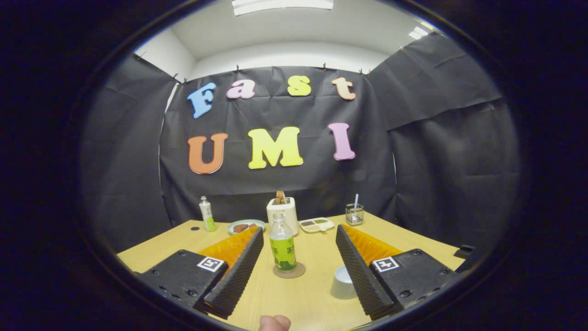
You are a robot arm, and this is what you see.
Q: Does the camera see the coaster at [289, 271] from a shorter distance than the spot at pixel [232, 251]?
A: No.
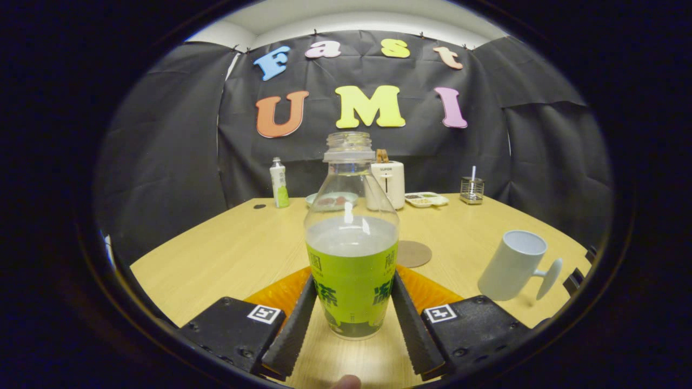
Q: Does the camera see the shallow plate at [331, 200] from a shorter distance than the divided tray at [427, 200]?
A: Yes.
